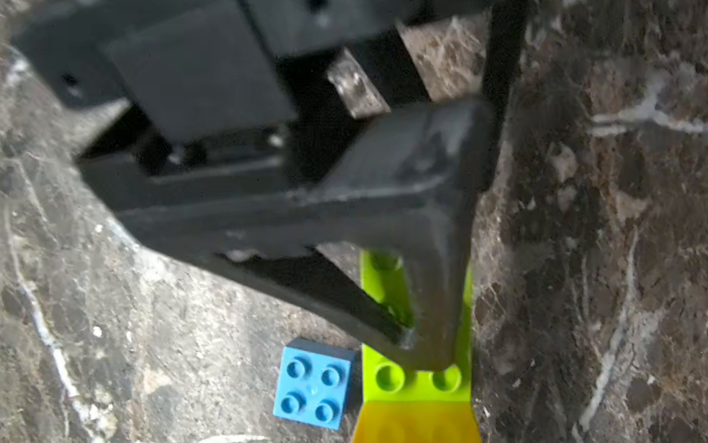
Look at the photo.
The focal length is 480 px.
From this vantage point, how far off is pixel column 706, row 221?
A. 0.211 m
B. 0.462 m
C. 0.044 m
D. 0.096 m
A
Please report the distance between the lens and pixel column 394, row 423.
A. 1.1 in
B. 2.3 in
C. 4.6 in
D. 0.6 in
C
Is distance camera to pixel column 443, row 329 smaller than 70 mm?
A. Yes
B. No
B
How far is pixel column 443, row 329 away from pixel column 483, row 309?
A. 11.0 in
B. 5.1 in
B
